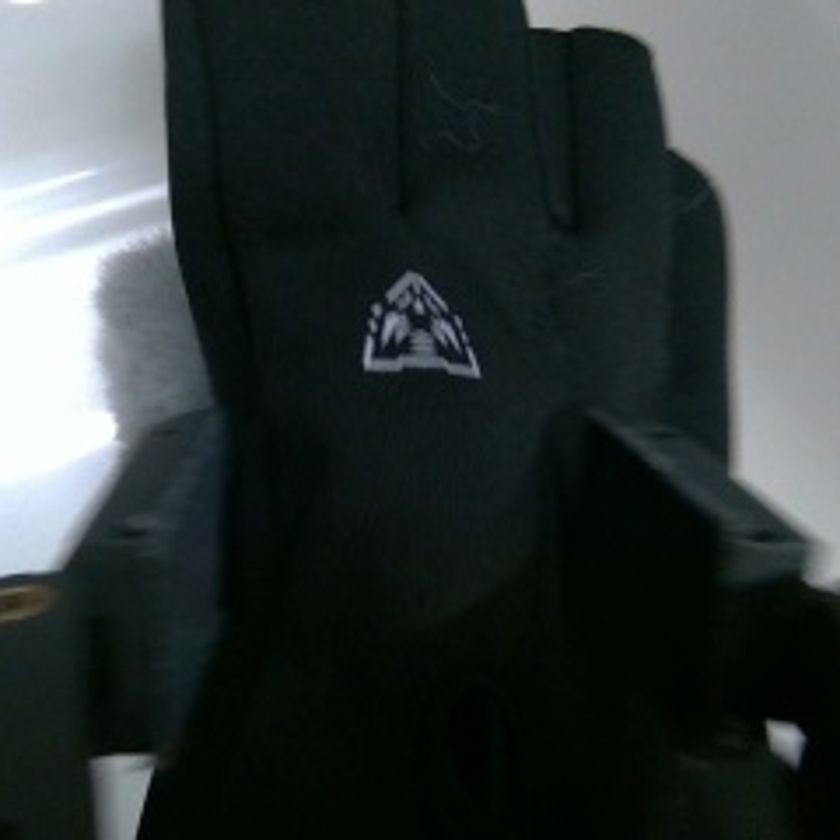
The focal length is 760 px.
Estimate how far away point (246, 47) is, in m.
0.126
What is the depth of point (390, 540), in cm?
9.6
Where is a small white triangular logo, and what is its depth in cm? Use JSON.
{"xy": [414, 330], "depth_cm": 11.4}
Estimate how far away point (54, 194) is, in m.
0.200
